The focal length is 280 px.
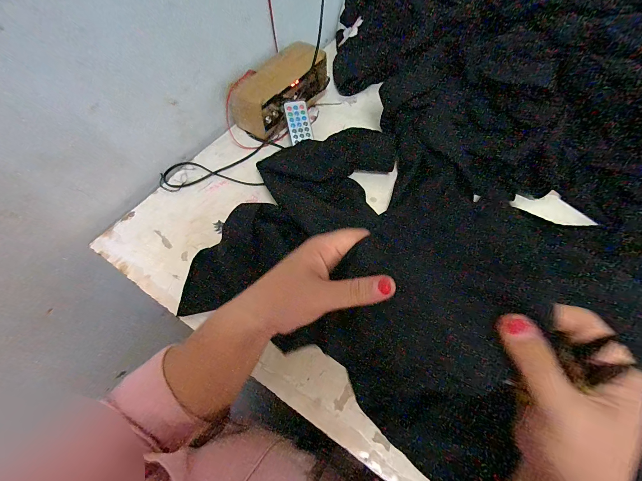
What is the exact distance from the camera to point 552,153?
0.435 meters

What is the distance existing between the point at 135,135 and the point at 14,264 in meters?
0.218

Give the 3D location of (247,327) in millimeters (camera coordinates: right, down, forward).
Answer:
(-59, 70, 229)

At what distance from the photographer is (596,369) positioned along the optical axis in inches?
6.29

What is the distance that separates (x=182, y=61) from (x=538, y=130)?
1.798 ft

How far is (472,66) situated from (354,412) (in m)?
0.552

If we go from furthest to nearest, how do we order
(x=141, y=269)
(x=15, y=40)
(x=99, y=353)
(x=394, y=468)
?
(x=99, y=353), (x=141, y=269), (x=394, y=468), (x=15, y=40)

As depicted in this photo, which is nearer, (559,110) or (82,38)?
(82,38)

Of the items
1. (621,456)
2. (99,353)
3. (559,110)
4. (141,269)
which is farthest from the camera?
(99,353)

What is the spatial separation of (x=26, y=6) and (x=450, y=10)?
0.569 meters

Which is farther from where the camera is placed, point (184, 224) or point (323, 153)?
point (323, 153)

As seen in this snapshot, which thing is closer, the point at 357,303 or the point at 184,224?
the point at 357,303

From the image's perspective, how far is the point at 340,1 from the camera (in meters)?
0.616

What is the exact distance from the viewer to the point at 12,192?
0.307 m

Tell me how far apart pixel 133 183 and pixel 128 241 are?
0.291 feet

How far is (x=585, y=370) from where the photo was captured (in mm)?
162

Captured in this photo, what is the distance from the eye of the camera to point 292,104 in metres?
0.484

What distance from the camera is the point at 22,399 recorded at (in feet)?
1.377

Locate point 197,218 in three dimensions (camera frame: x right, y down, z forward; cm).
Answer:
(-18.7, -3.3, 43.2)

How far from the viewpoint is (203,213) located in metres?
0.436

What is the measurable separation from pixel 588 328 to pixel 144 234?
48.7 cm

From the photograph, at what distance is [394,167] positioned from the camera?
0.462 m

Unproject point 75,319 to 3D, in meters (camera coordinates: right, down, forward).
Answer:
(-0.386, 0.124, 0.446)
